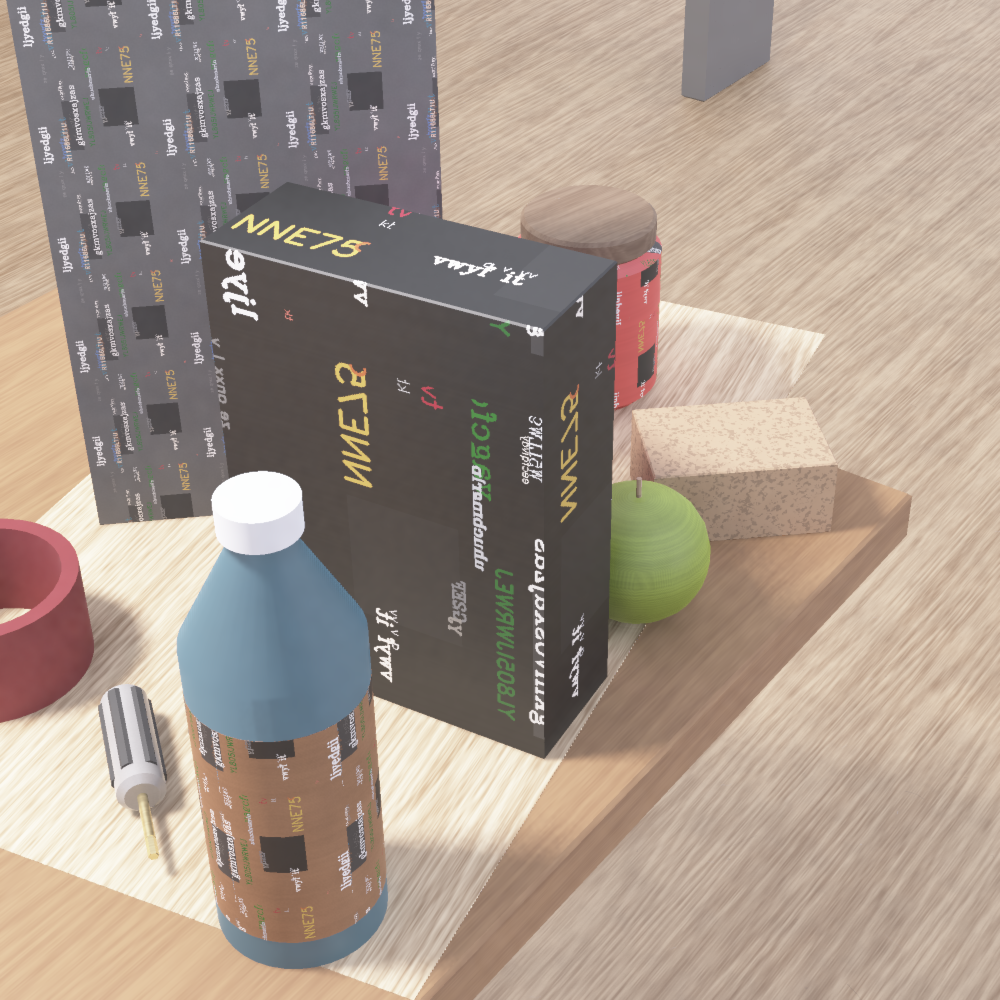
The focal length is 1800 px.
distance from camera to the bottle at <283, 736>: 621 millimeters
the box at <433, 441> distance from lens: 714 millimeters
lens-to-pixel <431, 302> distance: 677 millimeters
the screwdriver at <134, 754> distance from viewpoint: 756 millimeters
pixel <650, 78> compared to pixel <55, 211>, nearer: pixel <55, 211>
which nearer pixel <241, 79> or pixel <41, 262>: pixel <241, 79>
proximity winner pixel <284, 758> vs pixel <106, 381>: pixel <284, 758>
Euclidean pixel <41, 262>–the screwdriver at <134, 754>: 2013 millimeters
